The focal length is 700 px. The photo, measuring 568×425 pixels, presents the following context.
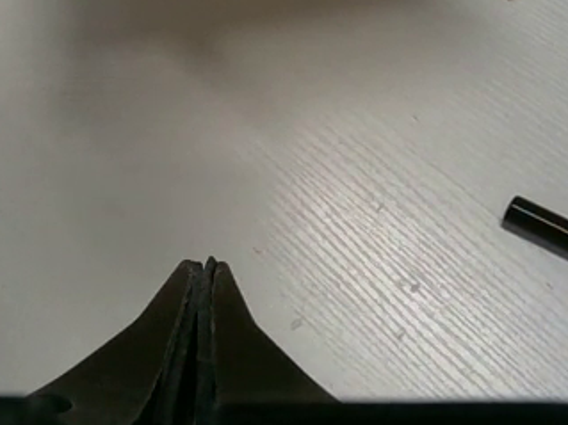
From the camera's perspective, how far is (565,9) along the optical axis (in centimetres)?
35.2

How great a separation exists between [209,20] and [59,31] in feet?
0.289

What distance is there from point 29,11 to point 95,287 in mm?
173

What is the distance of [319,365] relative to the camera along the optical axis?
318 millimetres

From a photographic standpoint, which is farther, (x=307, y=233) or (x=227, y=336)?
(x=307, y=233)

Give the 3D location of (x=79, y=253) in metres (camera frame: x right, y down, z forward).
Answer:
(-0.104, 0.021, 0.348)

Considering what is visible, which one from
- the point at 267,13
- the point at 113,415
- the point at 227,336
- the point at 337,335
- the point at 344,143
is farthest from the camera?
the point at 267,13

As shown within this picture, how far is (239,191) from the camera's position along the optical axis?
34.7 centimetres

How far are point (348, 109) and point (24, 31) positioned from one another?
7.66 inches

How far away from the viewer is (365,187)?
0.339 m

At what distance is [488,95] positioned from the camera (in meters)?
0.345

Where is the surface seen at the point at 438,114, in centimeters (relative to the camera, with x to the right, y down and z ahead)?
(7.5, -4.8, 34.5)

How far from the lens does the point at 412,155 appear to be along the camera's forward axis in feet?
1.119

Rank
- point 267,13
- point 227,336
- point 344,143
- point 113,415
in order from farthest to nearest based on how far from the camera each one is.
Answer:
point 267,13 → point 344,143 → point 227,336 → point 113,415

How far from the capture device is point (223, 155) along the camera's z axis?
35.4 centimetres

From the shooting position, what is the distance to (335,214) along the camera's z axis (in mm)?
337

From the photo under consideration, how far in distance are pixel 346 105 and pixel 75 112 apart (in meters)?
0.146

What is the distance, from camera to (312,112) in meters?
0.354

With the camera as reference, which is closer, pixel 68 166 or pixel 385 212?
pixel 385 212

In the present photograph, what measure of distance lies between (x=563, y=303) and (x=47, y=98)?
280 mm

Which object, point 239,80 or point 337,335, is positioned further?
point 239,80

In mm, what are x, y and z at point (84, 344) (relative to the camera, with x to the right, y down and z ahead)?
(-97, 64, 334)

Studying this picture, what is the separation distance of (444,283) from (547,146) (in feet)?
0.268
